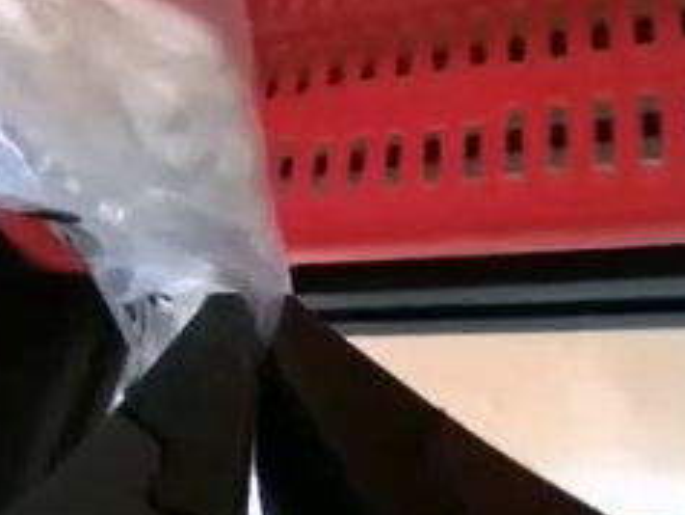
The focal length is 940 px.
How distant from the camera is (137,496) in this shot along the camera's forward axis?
0.203 feet

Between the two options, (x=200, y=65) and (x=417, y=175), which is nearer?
(x=200, y=65)

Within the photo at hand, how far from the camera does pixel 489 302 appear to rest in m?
0.240

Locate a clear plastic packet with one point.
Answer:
[33,13]

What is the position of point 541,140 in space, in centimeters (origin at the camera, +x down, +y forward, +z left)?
(-2.0, 16.7, -3.3)

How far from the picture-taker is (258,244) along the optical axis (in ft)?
0.364

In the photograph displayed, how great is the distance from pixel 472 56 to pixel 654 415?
0.142m

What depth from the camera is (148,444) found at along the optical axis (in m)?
0.069

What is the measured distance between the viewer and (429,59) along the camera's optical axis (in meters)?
0.187

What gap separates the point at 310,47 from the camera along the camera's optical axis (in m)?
0.199

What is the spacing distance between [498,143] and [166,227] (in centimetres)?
7.9

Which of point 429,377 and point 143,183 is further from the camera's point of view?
point 429,377

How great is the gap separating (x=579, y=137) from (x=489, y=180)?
0.053 feet

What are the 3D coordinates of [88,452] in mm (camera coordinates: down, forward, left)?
(14, 67, 18)

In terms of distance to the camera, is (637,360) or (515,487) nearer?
(515,487)

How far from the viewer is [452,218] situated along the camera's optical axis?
0.164 m

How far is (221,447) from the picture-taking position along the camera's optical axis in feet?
0.231

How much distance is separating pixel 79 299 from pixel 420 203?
2.88 inches
